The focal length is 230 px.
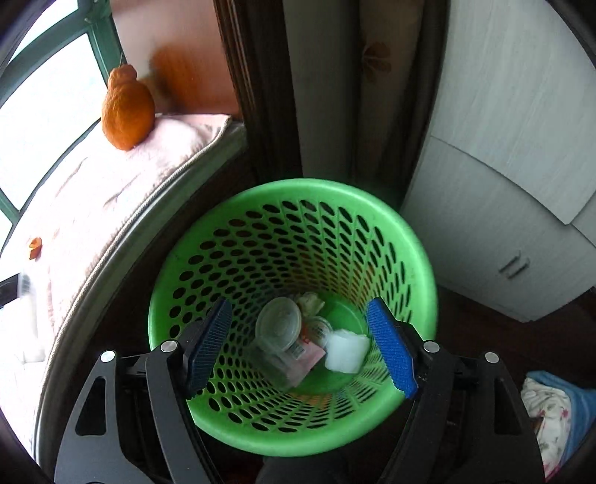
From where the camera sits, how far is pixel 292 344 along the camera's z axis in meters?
0.316

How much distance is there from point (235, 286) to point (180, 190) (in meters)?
0.161

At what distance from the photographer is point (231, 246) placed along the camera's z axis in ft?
0.956

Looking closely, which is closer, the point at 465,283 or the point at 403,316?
the point at 403,316

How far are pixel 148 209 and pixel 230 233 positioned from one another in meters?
0.111

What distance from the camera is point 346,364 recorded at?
30.9 centimetres

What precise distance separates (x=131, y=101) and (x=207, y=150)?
0.187 meters

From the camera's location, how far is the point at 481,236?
0.419 m

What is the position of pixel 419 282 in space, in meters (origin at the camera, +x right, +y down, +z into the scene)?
(0.094, 0.033, 0.161)

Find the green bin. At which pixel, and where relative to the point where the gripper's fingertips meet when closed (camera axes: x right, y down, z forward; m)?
(231,208), offset (-0.082, -0.075, 0.135)

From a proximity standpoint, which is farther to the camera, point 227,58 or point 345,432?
point 227,58

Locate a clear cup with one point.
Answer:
(278, 325)

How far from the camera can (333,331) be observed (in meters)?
0.344

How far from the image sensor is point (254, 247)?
31.2 cm

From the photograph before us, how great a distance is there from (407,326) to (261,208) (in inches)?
8.81

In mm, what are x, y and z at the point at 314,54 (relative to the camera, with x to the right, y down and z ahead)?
(23, -289, 270)

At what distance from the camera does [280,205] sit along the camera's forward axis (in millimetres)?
275

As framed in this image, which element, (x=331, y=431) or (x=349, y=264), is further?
(x=349, y=264)

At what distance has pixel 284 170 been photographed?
0.357 meters
